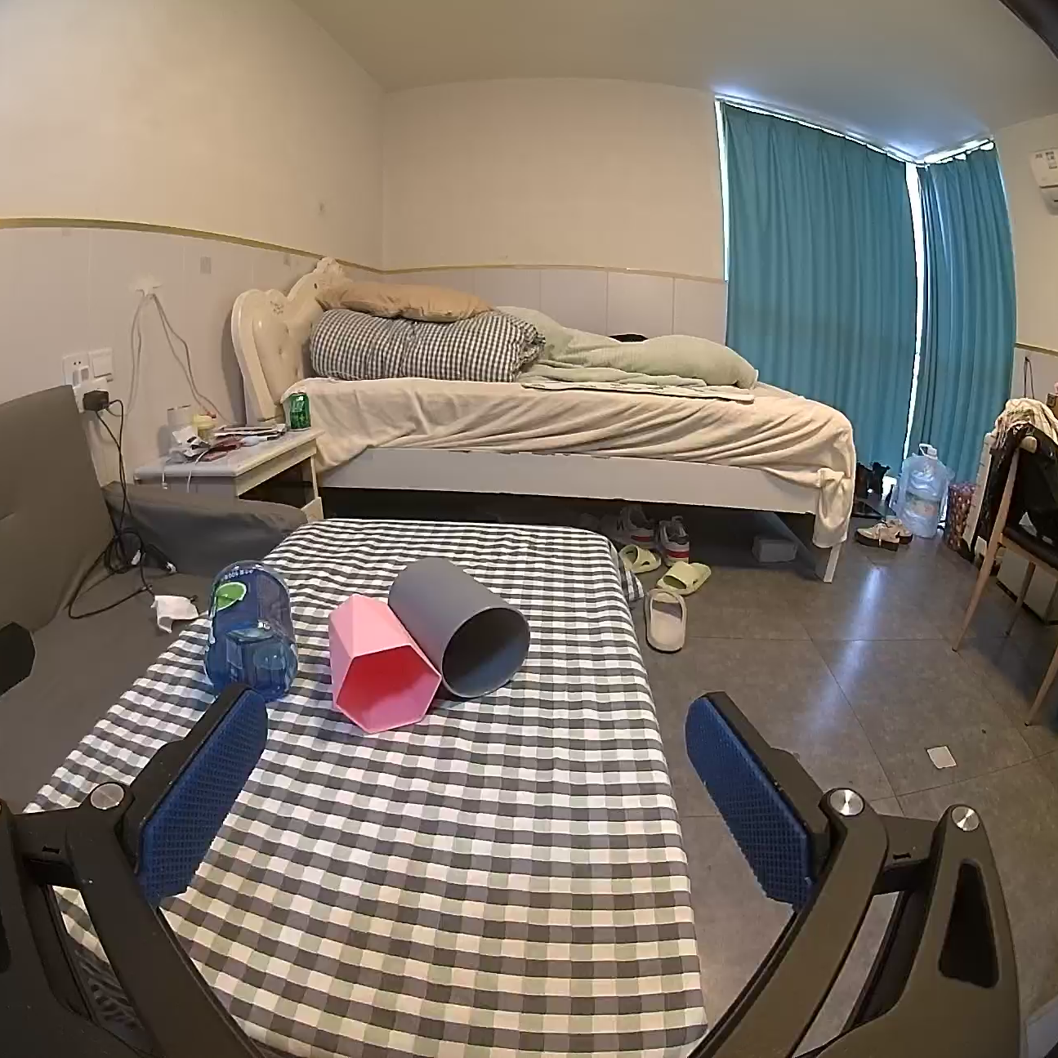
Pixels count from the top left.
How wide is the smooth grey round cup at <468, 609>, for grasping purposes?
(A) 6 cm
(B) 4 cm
(A) 6 cm
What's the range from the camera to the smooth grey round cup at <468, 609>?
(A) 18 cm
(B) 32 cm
(B) 32 cm
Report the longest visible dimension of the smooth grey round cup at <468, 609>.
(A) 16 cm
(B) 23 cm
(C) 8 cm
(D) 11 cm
(D) 11 cm
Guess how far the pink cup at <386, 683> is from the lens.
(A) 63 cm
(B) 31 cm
(B) 31 cm
